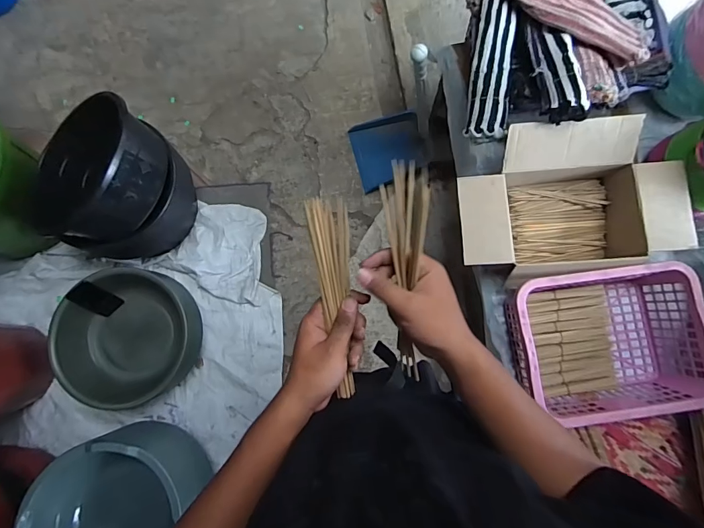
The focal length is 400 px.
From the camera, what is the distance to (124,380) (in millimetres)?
1199

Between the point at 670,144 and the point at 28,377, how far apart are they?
1.887 metres

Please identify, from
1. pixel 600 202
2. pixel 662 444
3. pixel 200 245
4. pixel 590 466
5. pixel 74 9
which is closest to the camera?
pixel 590 466

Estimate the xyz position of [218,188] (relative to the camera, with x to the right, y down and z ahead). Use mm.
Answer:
(-476, -270, 1403)

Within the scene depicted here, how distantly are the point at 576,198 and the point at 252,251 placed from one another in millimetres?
974

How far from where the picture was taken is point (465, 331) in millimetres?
406

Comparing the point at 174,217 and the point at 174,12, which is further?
the point at 174,12

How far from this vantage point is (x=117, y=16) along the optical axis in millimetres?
1462

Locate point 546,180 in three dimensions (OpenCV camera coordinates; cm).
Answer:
(47.2, -20.4, 100.1)

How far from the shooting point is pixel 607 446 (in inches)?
34.84

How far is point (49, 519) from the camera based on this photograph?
0.915 meters

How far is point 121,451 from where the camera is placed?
0.936 m

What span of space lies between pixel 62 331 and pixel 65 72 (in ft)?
3.277

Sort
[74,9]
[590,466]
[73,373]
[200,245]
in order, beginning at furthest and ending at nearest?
[74,9]
[200,245]
[73,373]
[590,466]

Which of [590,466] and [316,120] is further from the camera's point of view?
[316,120]

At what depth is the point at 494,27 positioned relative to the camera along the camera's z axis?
0.884 m

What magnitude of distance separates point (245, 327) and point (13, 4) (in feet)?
5.064

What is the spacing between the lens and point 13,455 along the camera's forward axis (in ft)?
3.487

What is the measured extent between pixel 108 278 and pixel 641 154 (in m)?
1.518

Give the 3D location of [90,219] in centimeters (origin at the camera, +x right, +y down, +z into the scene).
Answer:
(-64.3, -10.9, 95.6)

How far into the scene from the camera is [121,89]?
1.442 m

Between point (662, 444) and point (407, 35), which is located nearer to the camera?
point (662, 444)

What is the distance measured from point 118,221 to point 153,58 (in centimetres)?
83.7
